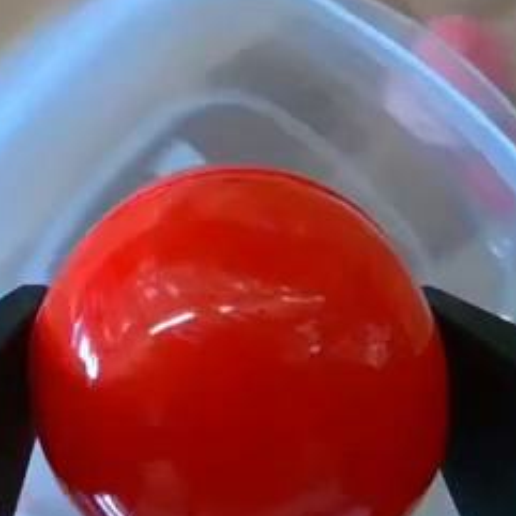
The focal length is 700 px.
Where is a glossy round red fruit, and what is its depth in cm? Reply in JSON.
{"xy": [240, 369], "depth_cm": 7.8}
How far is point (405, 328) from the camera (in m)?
0.083
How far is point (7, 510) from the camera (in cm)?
8.7
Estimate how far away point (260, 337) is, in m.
0.079
